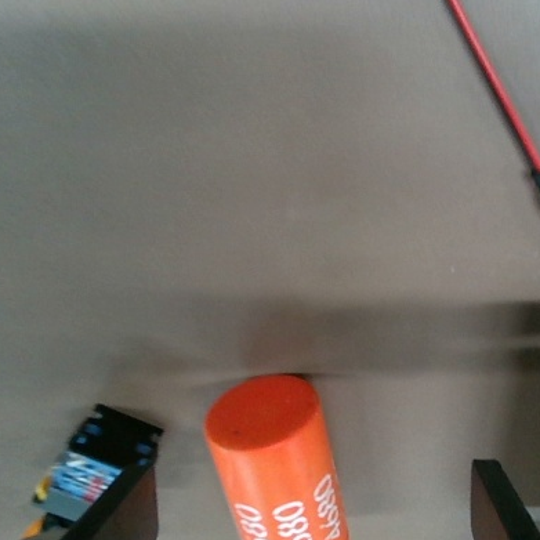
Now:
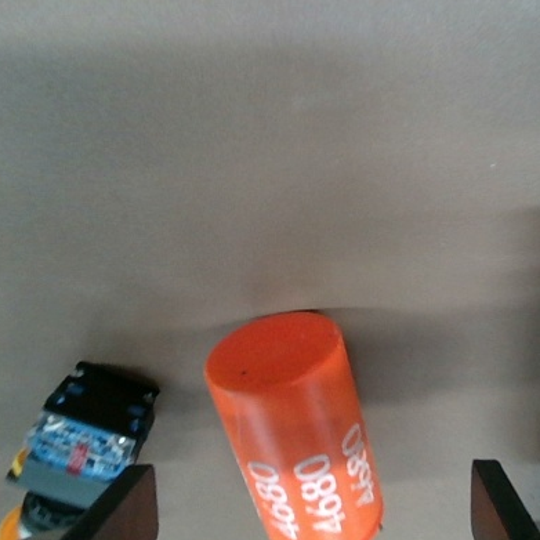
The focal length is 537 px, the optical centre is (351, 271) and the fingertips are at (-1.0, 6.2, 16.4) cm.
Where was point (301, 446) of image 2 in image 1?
[280, 494]
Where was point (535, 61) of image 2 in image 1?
[489, 192]
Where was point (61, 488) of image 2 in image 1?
[78, 511]
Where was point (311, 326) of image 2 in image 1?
[295, 392]
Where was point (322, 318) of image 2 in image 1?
[305, 384]
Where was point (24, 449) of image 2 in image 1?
[47, 478]
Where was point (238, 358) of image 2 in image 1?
[232, 418]
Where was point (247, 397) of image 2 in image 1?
[238, 453]
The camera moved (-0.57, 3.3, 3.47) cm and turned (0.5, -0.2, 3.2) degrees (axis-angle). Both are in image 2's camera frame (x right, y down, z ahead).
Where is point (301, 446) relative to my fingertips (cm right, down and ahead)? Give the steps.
In image 1: (280, 494)
Lens distortion: small
With the camera's turn undone = (280, 494) rotated by (-0.5, 0.2, -3.2) degrees = (294, 503)
Shift in y = 503 - 446 = 57 px
Pixels from centre = 503 - 271 = 232 px
Depth = (focal length · move down - pixels from centre · move ahead) / shift = (537 · 3.3 - 232 · 3.47) / 57 = (1772.1 - 805.04) / 57 = 967.06 / 57 = 17.0 cm
Right of the camera = (x - centre x) · depth / focal length = (301 - 351) · 17.0 / 537 = -1.6 cm
Down from the camera = (y - centre y) · depth / focal length = (446 - 271) · 17.0 / 537 = 5.5 cm
From the fingertips = (right, down, depth) - fingertips = (-1.6, 5.5, 17.0) - (-1.0, 6.2, 16.4) = (-0.6, -0.7, 0.6) cm
Between the fingers? maybe
